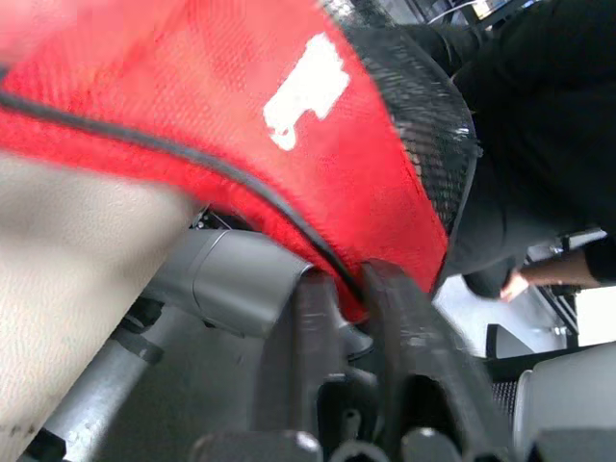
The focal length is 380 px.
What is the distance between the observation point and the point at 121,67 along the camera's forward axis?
86 mm

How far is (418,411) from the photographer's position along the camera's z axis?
6.2 cm

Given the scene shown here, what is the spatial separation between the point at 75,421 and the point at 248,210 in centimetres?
70.1

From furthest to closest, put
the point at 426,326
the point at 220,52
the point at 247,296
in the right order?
the point at 247,296 → the point at 220,52 → the point at 426,326

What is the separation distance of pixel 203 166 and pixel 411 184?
75 mm

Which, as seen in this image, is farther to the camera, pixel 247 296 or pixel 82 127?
pixel 247 296

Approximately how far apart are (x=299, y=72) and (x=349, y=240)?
5.2cm

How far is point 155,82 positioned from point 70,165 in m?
0.028

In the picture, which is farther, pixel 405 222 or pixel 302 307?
pixel 405 222

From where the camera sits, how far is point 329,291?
0.077 m

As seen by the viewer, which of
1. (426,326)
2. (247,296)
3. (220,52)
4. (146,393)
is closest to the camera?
(426,326)

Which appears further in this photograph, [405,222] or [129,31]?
[405,222]

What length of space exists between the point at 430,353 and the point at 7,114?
0.094 meters

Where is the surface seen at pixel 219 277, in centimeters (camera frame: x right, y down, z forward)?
(-8.1, 3.9, 34.1)

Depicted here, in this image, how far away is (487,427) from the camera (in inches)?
2.15

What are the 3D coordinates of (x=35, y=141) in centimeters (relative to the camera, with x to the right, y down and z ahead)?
(-5.9, -2.0, 8.0)

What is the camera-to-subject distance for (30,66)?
80 mm

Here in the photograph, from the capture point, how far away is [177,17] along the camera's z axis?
3.72 inches

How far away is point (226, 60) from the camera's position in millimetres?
97

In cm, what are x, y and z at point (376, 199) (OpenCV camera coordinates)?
(2.0, -1.1, 11.4)

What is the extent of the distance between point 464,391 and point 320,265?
0.044 meters

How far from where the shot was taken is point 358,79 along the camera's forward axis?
0.123 m

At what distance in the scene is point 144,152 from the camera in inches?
3.10
